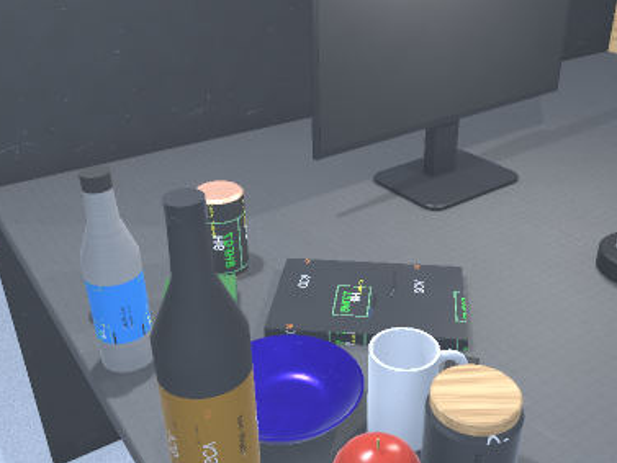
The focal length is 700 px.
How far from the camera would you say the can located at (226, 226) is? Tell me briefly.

The camera is separated from the can located at (226, 226) by 92.3 centimetres.

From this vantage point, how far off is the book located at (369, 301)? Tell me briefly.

The book located at (369, 301) appears at a camera distance of 88.1 centimetres.

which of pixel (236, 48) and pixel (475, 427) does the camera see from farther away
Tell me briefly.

Comparing pixel (236, 48) with pixel (475, 427), the object at greater depth is pixel (236, 48).

